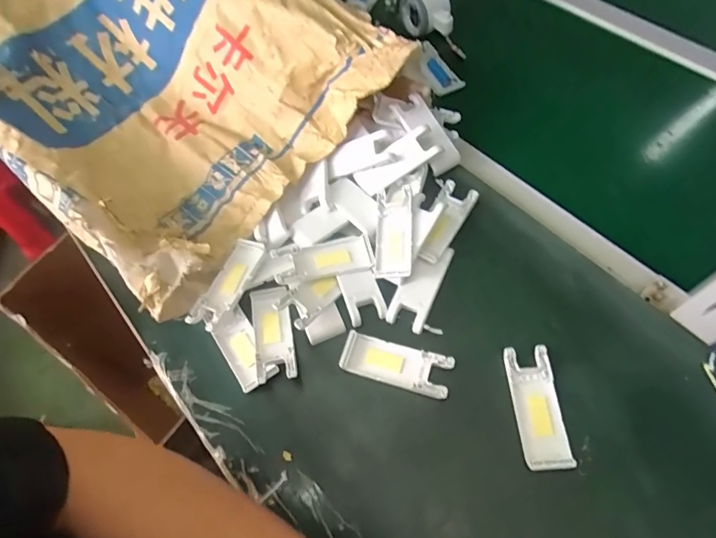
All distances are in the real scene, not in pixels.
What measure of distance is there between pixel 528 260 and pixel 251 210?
0.31 meters

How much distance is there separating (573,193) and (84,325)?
3.887 feet

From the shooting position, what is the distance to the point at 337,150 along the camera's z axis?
1.770 ft

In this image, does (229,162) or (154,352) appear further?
(229,162)

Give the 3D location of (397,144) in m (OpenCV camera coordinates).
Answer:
(0.046, -0.143, 0.520)

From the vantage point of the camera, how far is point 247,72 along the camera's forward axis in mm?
537

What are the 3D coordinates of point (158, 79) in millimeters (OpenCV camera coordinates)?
(-262, -249, 593)

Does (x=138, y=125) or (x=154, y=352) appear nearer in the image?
(x=154, y=352)

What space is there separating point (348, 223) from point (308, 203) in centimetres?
5.4

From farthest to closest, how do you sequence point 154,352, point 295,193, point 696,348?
point 295,193 → point 154,352 → point 696,348

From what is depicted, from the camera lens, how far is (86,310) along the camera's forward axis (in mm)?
1125

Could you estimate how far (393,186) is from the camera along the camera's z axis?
53.2 centimetres

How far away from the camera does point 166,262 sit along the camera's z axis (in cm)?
45.5

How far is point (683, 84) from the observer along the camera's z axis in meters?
0.76

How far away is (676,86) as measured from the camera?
76.5 centimetres

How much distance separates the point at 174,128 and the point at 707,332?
1.997 ft

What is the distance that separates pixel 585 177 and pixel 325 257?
655mm

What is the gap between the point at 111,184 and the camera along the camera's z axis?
513mm

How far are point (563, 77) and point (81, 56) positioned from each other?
0.73 m

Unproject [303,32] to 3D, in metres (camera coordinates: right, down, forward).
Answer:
(-0.060, -0.262, 0.502)

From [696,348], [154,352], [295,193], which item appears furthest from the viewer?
[295,193]

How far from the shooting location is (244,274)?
47.7cm

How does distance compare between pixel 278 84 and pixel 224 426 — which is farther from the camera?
pixel 278 84
